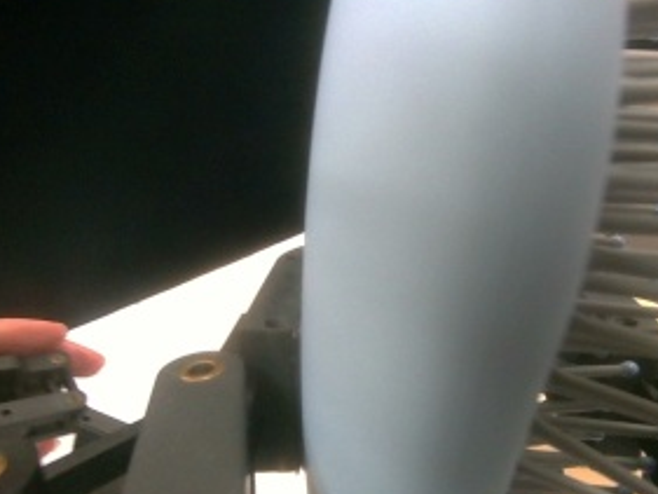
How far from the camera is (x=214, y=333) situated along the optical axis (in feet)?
1.500

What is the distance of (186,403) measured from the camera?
0.069 metres

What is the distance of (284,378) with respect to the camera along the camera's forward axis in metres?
0.077

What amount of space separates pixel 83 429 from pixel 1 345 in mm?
51

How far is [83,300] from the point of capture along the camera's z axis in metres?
0.684

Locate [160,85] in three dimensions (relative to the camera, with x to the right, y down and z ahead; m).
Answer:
(-0.208, -0.202, 0.659)

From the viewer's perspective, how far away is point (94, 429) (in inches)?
8.98

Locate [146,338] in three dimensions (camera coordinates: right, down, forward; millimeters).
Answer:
(-158, 80, 463)

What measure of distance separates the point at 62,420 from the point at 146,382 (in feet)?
0.620

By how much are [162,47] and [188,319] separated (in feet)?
1.176

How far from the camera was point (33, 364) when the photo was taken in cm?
23.6

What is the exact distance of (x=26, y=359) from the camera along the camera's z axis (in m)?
0.238

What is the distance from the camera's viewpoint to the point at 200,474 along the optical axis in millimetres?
57

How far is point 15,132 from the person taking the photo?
58.5cm

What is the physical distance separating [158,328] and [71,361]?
22.6cm

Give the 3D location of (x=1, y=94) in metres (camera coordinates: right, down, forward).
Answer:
(-0.340, -0.160, 0.569)

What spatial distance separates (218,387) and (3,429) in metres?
0.184
